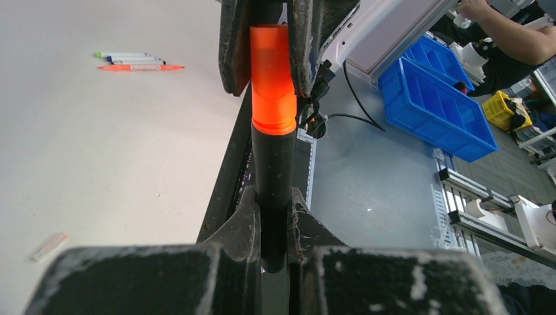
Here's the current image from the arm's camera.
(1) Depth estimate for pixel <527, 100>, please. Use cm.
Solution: 400.3 cm, roughly.
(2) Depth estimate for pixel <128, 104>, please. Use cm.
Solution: 44.1 cm, roughly.
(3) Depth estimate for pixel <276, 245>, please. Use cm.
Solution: 7.9 cm, roughly.
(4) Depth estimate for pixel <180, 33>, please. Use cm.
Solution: 57.2 cm, roughly.
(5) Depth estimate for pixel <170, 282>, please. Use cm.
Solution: 3.2 cm, roughly.
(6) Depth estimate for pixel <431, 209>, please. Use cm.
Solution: 66.5 cm, roughly.
